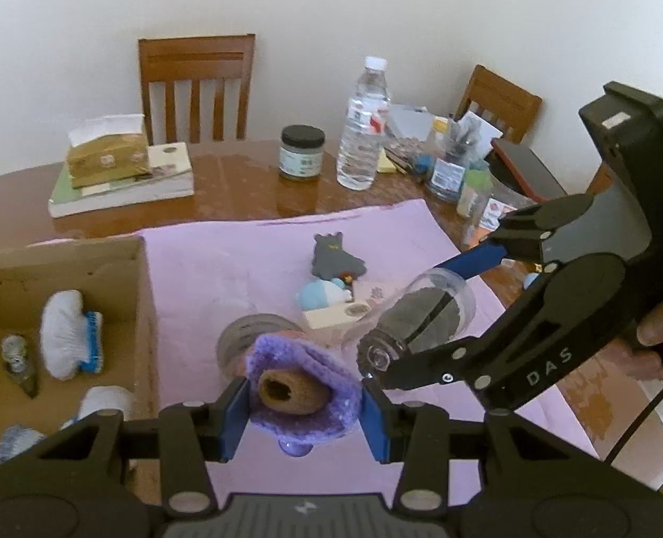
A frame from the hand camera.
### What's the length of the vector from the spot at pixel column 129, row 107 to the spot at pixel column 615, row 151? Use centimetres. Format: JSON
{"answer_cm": 142.5}

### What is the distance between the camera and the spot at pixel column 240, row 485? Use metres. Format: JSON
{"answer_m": 0.277}

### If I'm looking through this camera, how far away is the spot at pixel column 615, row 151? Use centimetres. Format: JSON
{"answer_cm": 13.6}

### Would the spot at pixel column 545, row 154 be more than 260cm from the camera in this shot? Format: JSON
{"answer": false}

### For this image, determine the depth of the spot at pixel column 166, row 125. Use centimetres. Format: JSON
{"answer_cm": 122.1}

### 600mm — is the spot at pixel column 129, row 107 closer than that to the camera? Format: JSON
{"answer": false}

